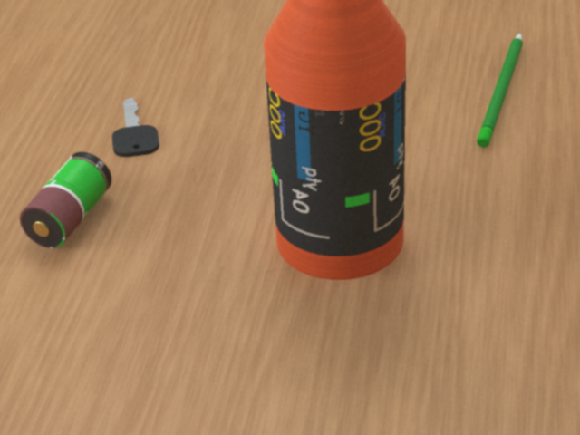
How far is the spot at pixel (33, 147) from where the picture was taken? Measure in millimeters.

734 mm

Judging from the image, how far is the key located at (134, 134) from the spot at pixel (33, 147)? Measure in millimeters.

57 mm

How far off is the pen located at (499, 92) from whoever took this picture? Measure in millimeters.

743 mm

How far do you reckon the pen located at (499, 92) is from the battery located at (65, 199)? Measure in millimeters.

256 mm

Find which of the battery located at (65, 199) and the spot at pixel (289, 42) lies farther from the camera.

the battery located at (65, 199)

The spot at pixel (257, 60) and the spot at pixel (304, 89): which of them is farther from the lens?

the spot at pixel (257, 60)

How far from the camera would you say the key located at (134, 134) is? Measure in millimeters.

734 mm

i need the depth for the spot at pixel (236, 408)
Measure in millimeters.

570 mm

